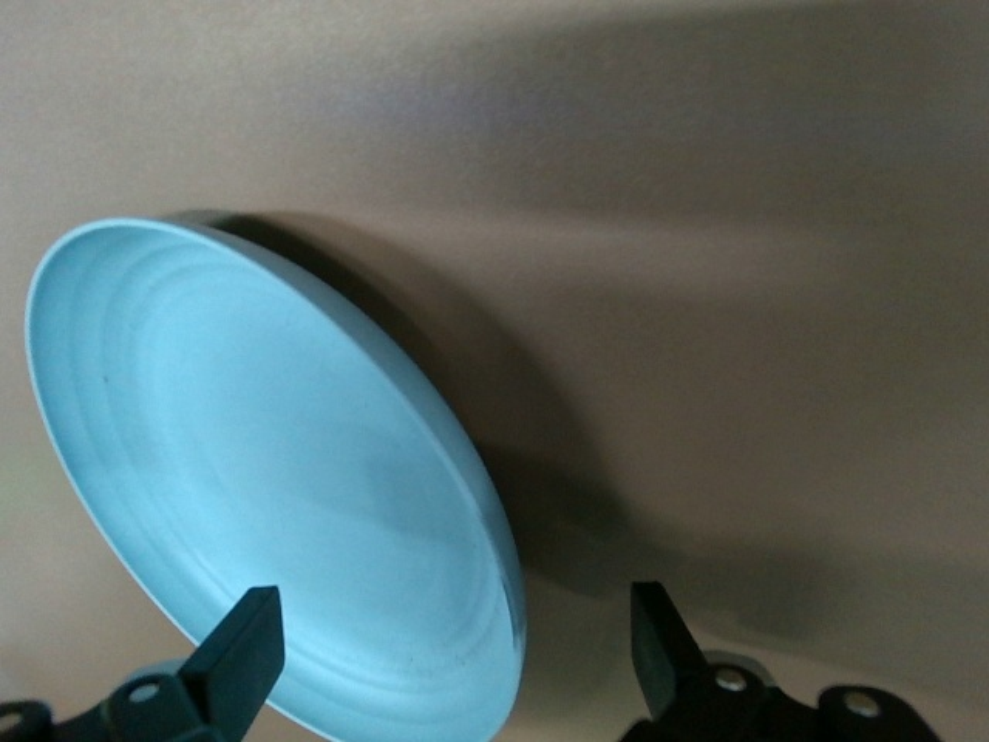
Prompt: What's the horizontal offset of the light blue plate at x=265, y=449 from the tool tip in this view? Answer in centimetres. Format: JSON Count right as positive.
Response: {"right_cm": -7.1}

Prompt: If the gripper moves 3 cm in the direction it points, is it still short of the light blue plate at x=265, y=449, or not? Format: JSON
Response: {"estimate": true}

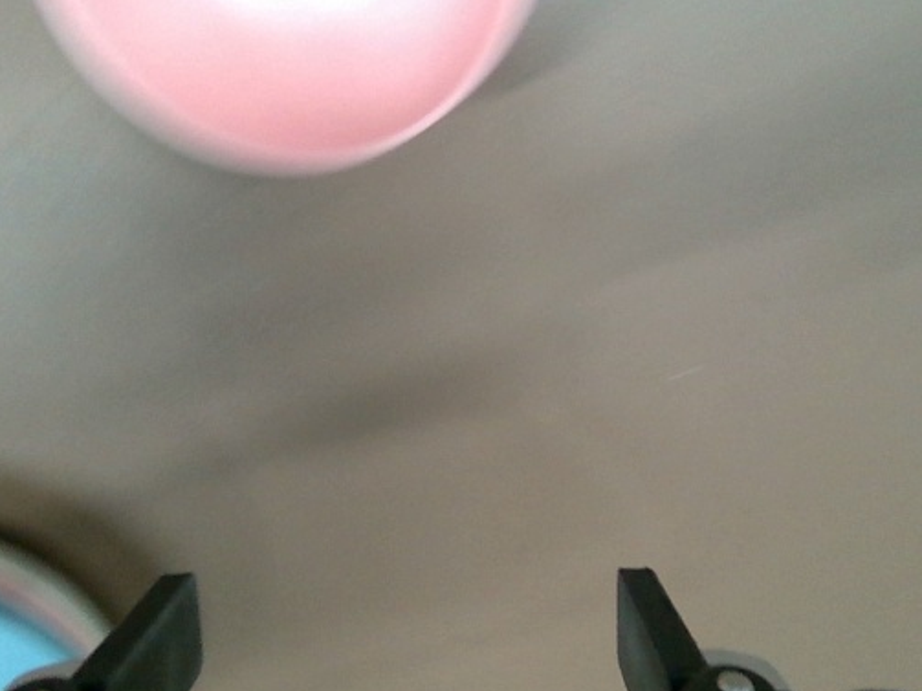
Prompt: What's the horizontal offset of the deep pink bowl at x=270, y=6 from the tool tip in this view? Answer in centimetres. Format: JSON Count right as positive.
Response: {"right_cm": -4.9}

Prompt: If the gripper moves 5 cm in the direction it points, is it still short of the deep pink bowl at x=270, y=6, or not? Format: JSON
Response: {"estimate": true}

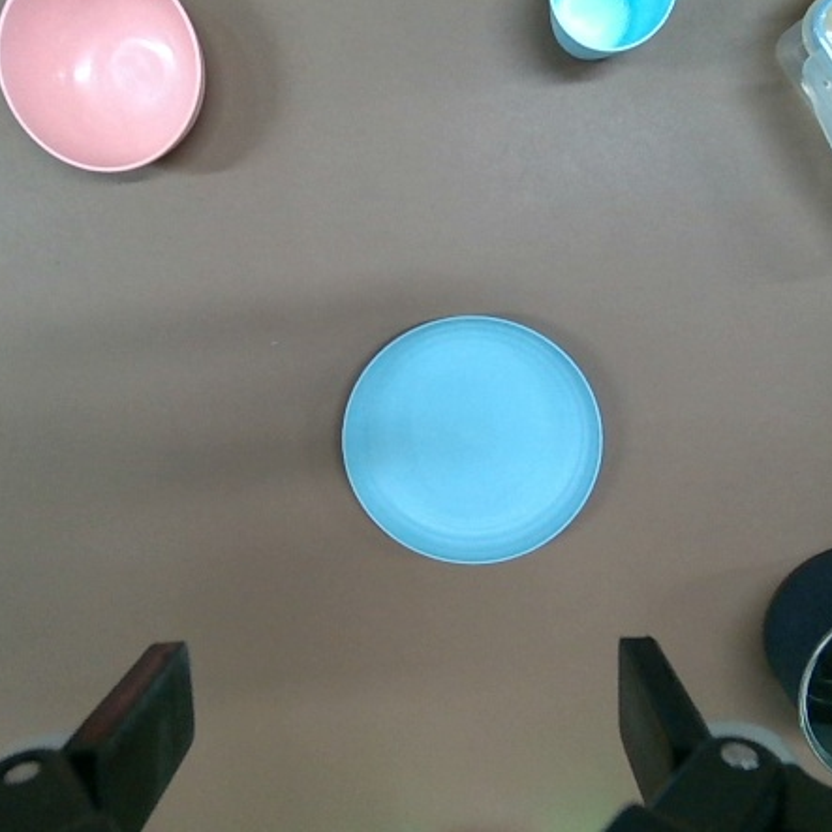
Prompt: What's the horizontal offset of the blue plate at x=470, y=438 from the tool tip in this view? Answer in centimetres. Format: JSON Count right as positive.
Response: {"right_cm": 2.7}

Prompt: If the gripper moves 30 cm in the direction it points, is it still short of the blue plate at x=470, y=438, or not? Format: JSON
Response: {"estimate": true}

